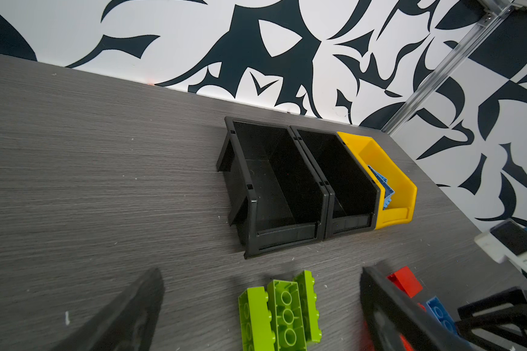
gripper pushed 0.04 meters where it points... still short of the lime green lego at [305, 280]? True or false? True.
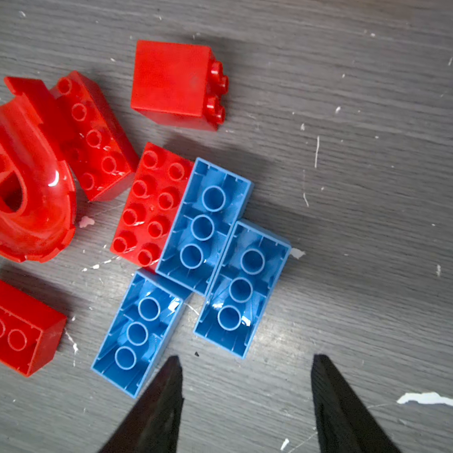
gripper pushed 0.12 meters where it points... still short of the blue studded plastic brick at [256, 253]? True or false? False.
